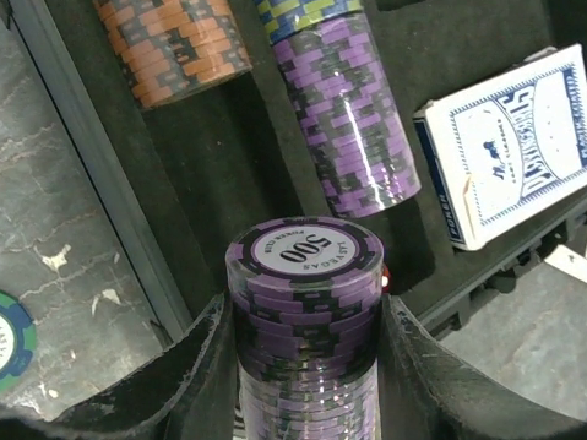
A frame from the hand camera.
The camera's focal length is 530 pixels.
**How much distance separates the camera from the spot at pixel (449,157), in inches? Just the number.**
8.6

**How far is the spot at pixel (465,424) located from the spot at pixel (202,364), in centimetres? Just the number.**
5.0

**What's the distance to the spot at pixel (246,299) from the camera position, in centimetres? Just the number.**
12.7

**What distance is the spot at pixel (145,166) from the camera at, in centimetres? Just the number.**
16.5

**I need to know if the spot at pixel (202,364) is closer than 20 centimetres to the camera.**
yes

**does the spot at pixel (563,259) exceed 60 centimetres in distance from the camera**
no

